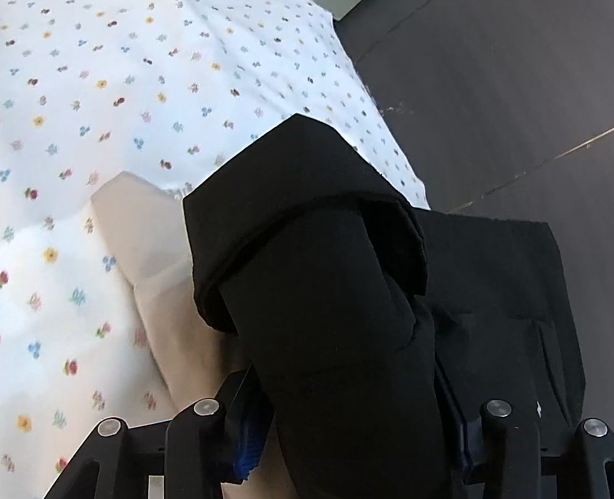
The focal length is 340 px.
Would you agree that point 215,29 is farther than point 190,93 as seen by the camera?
Yes

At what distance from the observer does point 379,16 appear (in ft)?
3.588

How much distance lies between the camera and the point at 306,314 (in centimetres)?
8.1

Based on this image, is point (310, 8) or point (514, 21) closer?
point (310, 8)

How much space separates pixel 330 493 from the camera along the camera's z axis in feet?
0.257

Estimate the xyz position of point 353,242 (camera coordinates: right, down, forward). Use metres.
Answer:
(0.011, -0.002, 0.080)

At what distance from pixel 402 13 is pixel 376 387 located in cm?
136.3

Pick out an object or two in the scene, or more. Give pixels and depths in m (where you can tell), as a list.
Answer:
- large black garment (347, 312): 0.079 m
- white floral sheet (70, 89)

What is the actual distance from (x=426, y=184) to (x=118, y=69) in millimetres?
1145

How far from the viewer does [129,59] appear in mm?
180

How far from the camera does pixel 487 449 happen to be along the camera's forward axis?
0.211 feet

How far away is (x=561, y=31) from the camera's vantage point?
66.7cm

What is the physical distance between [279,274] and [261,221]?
1.3cm

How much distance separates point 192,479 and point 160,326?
0.272ft

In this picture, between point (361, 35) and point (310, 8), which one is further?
point (361, 35)

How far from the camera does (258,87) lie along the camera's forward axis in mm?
240

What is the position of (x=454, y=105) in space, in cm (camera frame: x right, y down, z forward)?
(48.7, -49.2, 101.3)

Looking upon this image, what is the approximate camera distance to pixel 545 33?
706 millimetres
